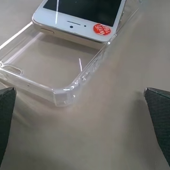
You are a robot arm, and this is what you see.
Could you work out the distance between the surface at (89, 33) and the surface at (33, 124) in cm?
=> about 6.8cm
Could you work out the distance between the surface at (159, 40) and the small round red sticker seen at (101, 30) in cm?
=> about 5.1cm
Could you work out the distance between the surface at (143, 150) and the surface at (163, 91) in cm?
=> about 3.0cm
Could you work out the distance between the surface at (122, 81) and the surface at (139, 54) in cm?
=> about 2.9cm
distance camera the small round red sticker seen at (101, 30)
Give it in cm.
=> about 12.5cm
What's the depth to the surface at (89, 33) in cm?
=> about 12.2cm
